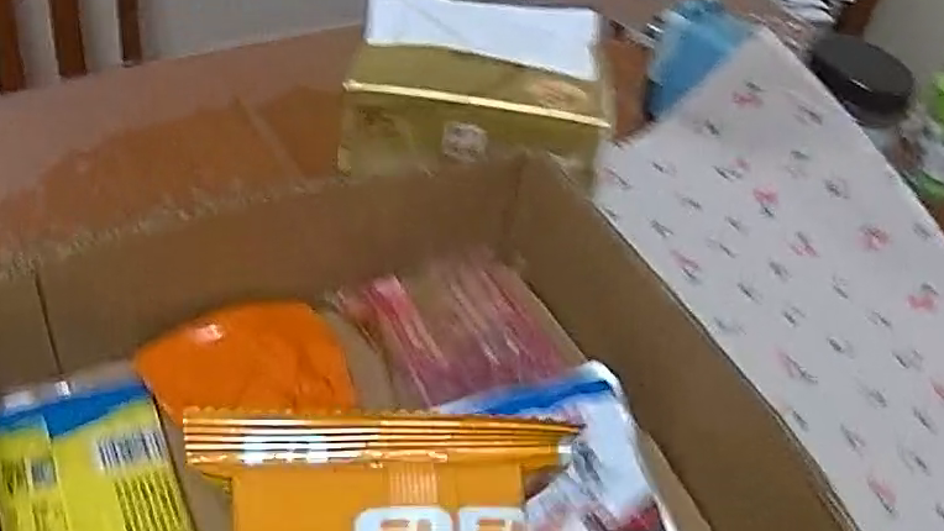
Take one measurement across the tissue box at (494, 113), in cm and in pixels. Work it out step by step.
Real size ≈ 13.2 cm
Edge pixels: (345, 108), (613, 118)
Size in the image = sqrt((613 - 345)^2 + (118 - 108)^2) = 268 px
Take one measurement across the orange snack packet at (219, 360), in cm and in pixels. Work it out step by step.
Real size ≈ 8.2 cm
Edge pixels: (133, 365), (343, 354)
Size in the image = sqrt((343 - 133)^2 + (365 - 354)^2) = 210 px
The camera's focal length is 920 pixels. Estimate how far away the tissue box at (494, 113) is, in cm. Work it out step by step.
Depth = focal length * real size / size in the image = 920 * 13.2 / 268 = 45.3 cm
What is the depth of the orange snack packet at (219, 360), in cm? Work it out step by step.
Depth = focal length * real size / size in the image = 920 * 8.2 / 210 = 35.9 cm
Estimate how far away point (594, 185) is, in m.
0.449
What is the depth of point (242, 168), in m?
0.480
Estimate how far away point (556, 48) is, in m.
0.464
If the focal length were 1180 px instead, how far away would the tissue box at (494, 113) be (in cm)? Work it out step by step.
Depth = focal length * real size / size in the image = 1180 * 13.2 / 268 = 58.1 cm
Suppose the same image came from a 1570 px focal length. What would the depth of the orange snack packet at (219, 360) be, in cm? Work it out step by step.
Depth = focal length * real size / size in the image = 1570 * 8.2 / 210 = 61.3 cm
